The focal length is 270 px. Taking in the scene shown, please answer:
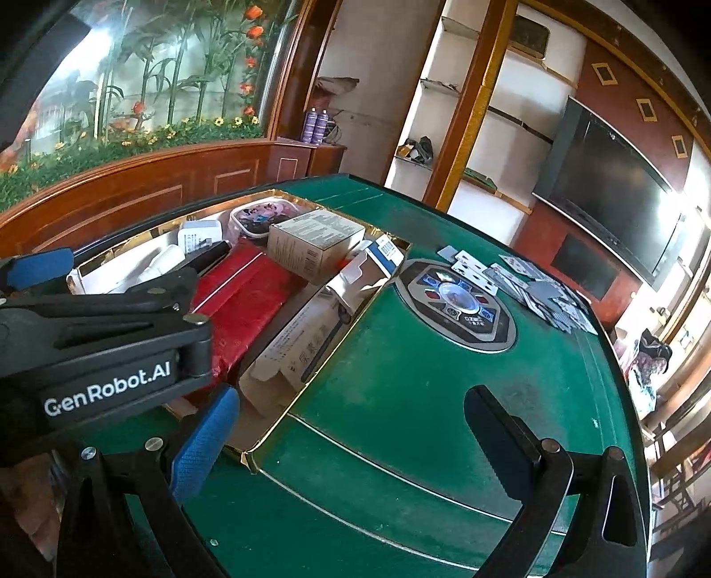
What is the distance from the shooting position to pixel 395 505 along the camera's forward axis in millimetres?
136

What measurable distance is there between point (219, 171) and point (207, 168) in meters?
0.077

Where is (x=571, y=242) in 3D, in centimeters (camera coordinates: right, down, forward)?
(136.7, -40.1, 125.2)

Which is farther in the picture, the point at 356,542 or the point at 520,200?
the point at 520,200

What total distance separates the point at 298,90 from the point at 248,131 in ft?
1.597

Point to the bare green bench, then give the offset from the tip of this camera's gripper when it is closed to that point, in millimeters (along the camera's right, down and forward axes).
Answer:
(400, 400), offset (38, 37, 73)

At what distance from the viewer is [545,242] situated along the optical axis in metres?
1.345

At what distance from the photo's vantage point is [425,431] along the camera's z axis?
0.604 feet

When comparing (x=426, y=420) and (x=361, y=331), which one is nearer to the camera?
(x=426, y=420)

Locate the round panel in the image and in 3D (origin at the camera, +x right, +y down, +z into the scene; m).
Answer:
[456, 307], at (0.133, 0.000, 0.329)

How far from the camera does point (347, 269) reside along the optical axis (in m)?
0.243

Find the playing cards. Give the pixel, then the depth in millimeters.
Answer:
(525, 285), 475 millimeters

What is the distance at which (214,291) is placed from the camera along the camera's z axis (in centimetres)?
18.2

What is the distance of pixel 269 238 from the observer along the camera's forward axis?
0.913 feet

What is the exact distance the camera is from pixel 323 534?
11.4 cm

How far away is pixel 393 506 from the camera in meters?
0.136

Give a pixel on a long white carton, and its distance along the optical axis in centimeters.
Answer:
(296, 351), 17.8 centimeters

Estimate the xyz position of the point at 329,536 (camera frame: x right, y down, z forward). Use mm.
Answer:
(-12, 129, 114)

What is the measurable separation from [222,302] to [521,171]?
5.615 feet

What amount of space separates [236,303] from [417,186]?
156.5cm

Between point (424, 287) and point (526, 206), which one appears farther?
point (526, 206)
